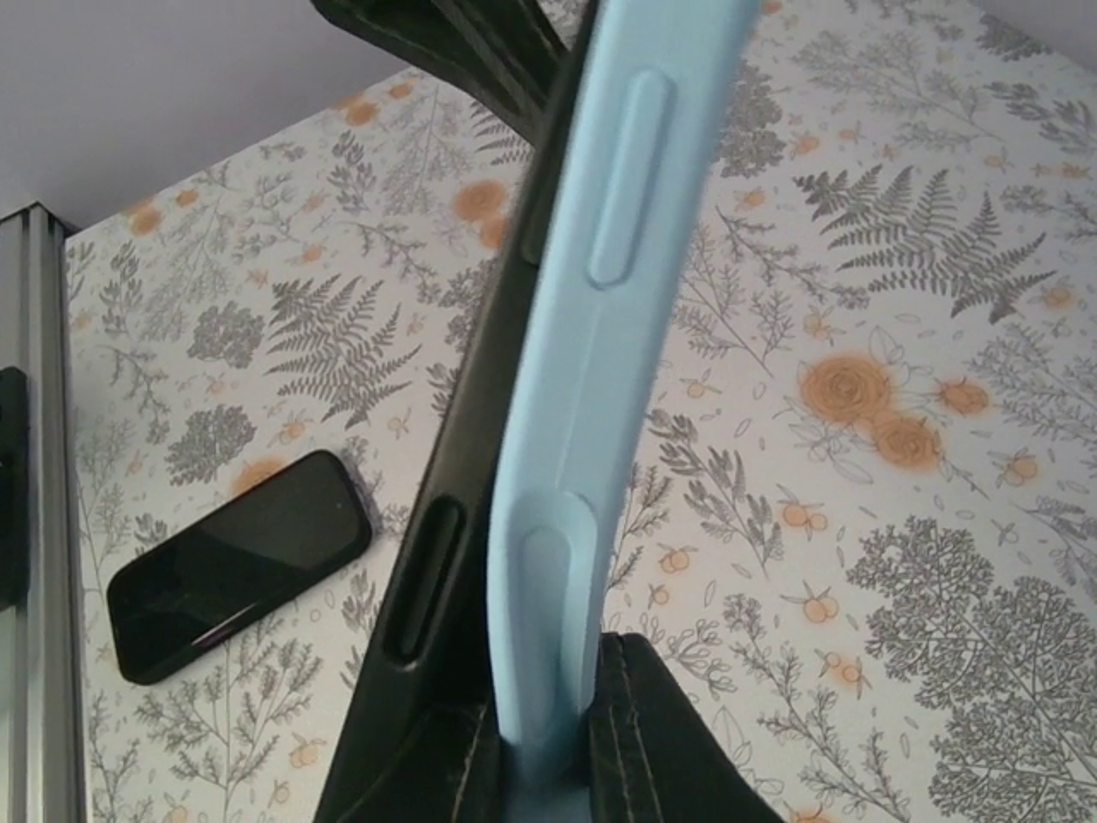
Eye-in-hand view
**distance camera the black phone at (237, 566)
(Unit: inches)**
Roughly 16.1 in

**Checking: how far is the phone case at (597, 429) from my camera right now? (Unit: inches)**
Roughly 2.5 in

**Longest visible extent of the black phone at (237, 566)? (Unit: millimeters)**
Roughly 154 mm

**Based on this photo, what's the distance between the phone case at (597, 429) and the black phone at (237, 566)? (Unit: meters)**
Roughly 0.397 m

